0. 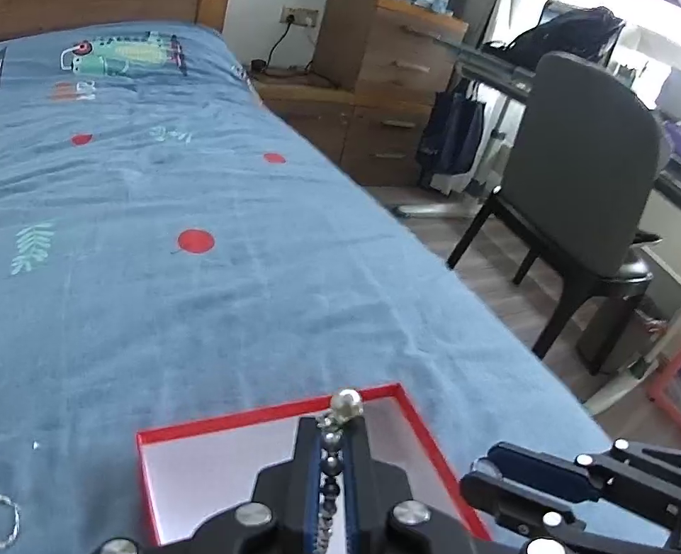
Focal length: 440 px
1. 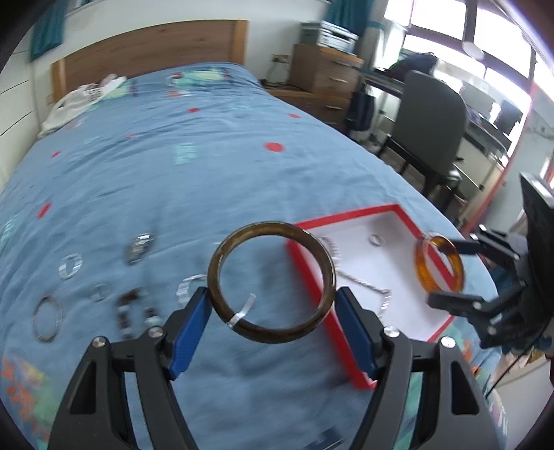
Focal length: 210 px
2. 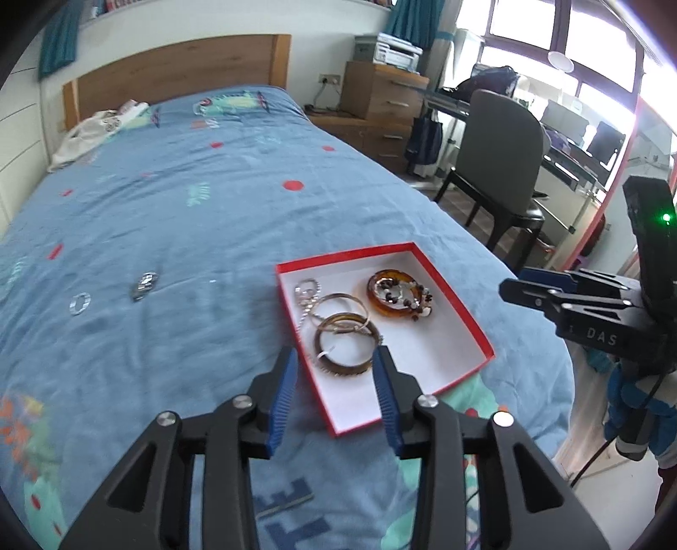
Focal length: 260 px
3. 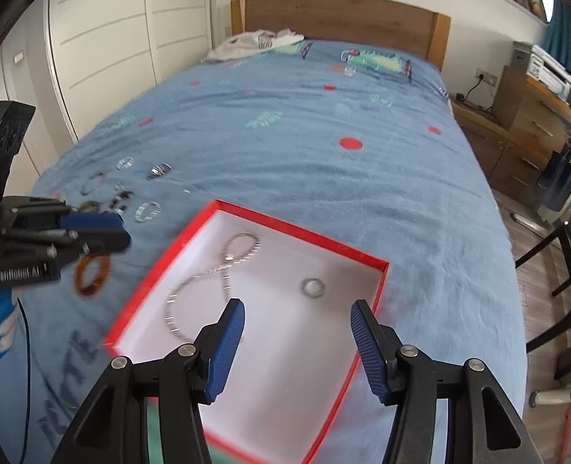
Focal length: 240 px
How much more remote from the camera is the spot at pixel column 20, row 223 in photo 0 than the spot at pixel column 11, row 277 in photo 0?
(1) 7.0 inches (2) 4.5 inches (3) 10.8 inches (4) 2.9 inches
4

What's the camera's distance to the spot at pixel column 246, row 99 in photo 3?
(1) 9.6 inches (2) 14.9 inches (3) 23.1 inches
3

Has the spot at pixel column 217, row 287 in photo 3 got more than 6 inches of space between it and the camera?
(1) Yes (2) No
1

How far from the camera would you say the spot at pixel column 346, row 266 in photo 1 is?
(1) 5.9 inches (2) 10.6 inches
2

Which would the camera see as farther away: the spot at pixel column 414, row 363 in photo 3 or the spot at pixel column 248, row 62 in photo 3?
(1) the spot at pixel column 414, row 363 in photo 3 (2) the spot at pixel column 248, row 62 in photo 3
2

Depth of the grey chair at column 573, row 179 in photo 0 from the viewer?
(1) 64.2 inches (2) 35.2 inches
2

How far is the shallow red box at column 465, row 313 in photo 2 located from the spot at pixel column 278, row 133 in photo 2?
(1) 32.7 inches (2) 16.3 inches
1

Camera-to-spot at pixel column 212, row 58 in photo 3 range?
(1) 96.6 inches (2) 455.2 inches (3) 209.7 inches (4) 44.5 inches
4

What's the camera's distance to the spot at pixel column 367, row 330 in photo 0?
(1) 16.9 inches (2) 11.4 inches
1

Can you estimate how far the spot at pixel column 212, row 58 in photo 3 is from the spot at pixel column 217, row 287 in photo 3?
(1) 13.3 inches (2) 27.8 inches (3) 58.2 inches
3

